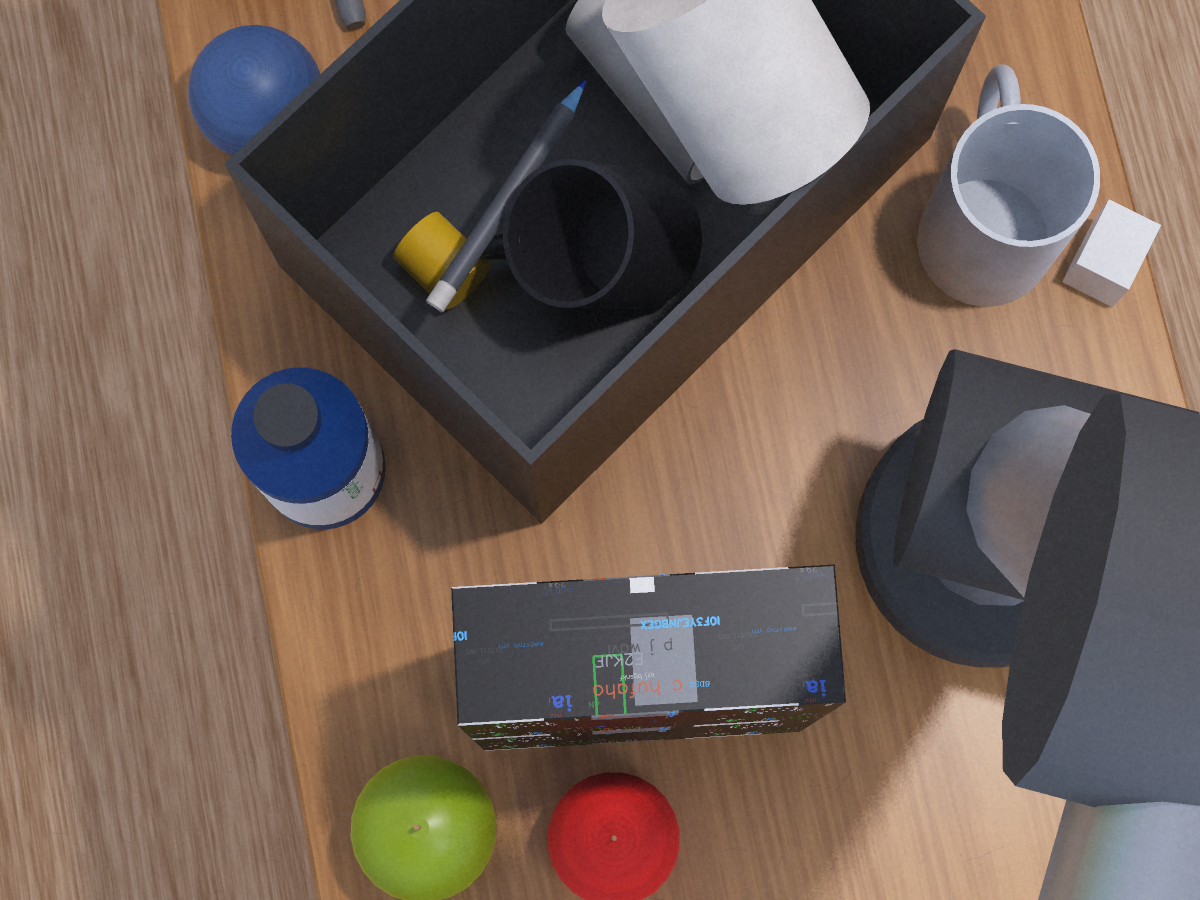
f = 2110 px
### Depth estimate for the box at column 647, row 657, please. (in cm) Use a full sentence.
The scene depth at the box at column 647, row 657 is 88.7 centimetres.

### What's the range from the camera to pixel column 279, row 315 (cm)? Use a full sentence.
Looking through the camera, pixel column 279, row 315 is about 113.2 centimetres away.

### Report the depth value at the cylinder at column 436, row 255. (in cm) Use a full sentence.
Relative to the camera, the cylinder at column 436, row 255 sits at a depth of 110.0 centimetres.

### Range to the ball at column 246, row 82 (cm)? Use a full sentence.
The scene depth at the ball at column 246, row 82 is 108.3 centimetres.

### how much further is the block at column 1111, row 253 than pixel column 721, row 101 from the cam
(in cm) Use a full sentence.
The extra depth of the block at column 1111, row 253 over pixel column 721, row 101 is 16.4 centimetres.

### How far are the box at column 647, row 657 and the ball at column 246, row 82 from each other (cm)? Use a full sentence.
The vector from the box at column 647, row 657 to the ball at column 246, row 82 has a length of 39.4 centimetres.

